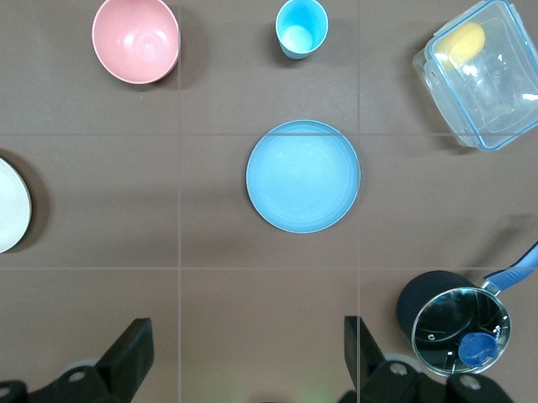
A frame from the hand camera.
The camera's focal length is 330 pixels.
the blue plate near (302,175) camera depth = 583 millimeters
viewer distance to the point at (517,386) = 665 millimeters
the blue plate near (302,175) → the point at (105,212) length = 369 millimeters
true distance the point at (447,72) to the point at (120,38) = 522 millimeters
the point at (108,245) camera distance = 610 millimeters
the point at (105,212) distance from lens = 598 millimeters
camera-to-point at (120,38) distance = 528 millimeters
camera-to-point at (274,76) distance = 556 millimeters
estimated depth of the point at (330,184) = 585 millimeters
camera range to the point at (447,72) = 492 millimeters
